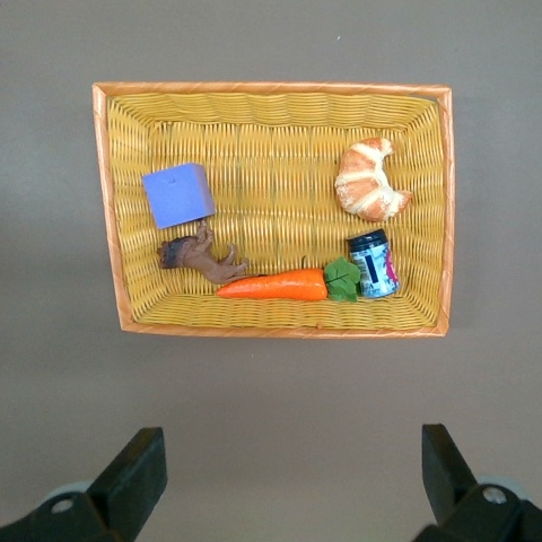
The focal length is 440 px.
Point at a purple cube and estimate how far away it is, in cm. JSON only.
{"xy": [177, 191], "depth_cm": 49.0}
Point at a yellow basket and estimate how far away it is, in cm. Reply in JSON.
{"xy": [270, 141], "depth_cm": 53.7}
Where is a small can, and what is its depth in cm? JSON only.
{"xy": [370, 253], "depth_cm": 51.0}
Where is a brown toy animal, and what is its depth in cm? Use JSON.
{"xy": [190, 251], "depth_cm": 53.3}
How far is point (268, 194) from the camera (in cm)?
54.9
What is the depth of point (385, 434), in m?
0.601
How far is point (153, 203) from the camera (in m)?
0.491
